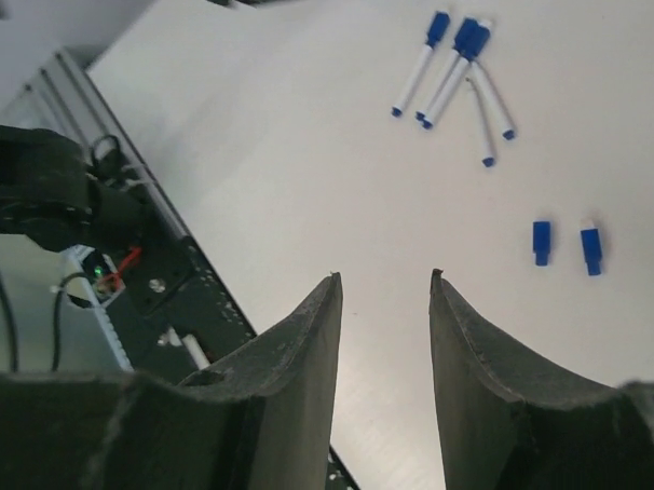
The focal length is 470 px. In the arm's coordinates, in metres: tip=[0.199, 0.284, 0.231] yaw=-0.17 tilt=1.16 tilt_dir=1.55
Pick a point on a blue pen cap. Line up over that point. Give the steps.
Blue pen cap: at (441, 17)
Spot straight below the gripper: (483, 320)
Gap right in the image ≈ -0.023 m
Gap up in the image ≈ 0.277 m
Image right, in the arm's axes = (cos(yaw), sin(yaw)) = (cos(-0.17), sin(-0.17)) = (0.986, -0.169)
Image up, in the arm's axes = (-sin(yaw), cos(yaw)) = (0.169, 0.986)
Move = gap right × image right + gap up × image up = -0.023 × (0.986, -0.169) + 0.277 × (0.169, 0.986) = (0.024, 0.277) m
Target = tip + move = (0.199, 0.284) + (0.024, 0.277) = (0.223, 0.561) m
Length of the move = √(0.024² + 0.277²) = 0.278 m
Lined up to begin with (within 0.02 m)? 0.278 ≥ 0.02, so no
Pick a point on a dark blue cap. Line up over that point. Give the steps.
Dark blue cap: at (540, 226)
Spot straight below the gripper: (483, 320)
Gap right in the image ≈ 0.048 m
Gap up in the image ≈ 0.070 m
Image right, in the arm's axes = (cos(yaw), sin(yaw)) = (cos(-0.17), sin(-0.17)) = (0.986, -0.169)
Image up, in the arm's axes = (-sin(yaw), cos(yaw)) = (0.169, 0.986)
Move = gap right × image right + gap up × image up = 0.048 × (0.986, -0.169) + 0.070 × (0.169, 0.986) = (0.059, 0.061) m
Target = tip + move = (0.199, 0.284) + (0.059, 0.061) = (0.258, 0.345) m
Length of the move = √(0.059² + 0.061²) = 0.085 m
Lined up to begin with (within 0.02 m)? 0.085 ≥ 0.02, so no
